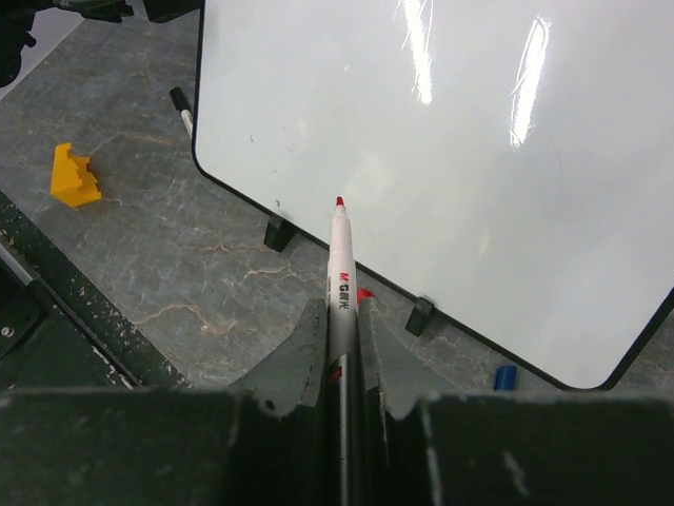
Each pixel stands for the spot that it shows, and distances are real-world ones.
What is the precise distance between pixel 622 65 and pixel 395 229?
176 millimetres

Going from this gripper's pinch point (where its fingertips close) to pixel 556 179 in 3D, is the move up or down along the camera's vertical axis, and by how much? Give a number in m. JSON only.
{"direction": "up", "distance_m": 0.062}

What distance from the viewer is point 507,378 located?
331 mm

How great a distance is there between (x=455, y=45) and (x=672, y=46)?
0.373 feet

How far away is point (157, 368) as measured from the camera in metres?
0.420

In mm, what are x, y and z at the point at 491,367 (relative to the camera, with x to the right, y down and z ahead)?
(120, 88, 347)

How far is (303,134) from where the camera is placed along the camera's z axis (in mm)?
372

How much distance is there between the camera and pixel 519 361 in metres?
0.318

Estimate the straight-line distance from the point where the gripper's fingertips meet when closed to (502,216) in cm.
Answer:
18.4

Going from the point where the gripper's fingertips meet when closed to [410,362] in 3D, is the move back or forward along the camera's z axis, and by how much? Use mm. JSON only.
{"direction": "back", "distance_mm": 57}

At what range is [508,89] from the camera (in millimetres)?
269

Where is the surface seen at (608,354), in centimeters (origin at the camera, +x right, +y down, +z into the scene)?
(17.1, 6.4, 27.9)

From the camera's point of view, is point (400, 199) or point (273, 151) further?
point (273, 151)

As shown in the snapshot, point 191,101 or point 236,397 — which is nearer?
point 236,397

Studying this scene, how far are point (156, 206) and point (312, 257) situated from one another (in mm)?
191

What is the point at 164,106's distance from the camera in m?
0.546

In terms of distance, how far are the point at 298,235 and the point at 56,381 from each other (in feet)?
0.878

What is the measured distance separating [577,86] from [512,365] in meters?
0.202

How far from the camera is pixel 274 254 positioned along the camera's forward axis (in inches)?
17.01

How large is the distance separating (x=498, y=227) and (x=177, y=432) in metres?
0.293

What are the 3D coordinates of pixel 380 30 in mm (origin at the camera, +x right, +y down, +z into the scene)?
(30, -150, 304)

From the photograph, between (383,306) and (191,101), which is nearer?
(383,306)

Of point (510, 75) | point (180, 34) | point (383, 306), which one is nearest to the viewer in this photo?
point (510, 75)

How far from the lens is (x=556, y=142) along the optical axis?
26.2 centimetres

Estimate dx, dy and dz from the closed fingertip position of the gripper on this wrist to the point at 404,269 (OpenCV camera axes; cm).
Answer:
(5.0, -0.5, 20.5)

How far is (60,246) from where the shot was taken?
1.649 ft

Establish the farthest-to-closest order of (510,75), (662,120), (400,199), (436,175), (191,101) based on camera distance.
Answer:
(191,101) > (400,199) > (436,175) > (510,75) > (662,120)
